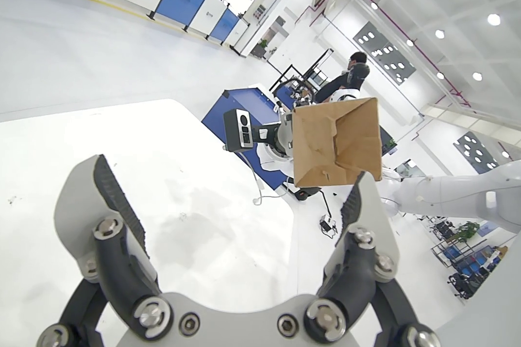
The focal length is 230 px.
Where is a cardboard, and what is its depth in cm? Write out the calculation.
Pixel: (337, 142)
Edges: (292, 146), (380, 139)
Size in the image = √((380 - 292)² + (146 - 139)²) = 88 px
True size ≈ 8.1 cm
Depth = focal length × true size / size in the image = 230 × 8.1 / 88 = 21.2 cm
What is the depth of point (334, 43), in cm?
629.9
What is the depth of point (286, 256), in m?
0.619
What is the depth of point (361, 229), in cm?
8.7
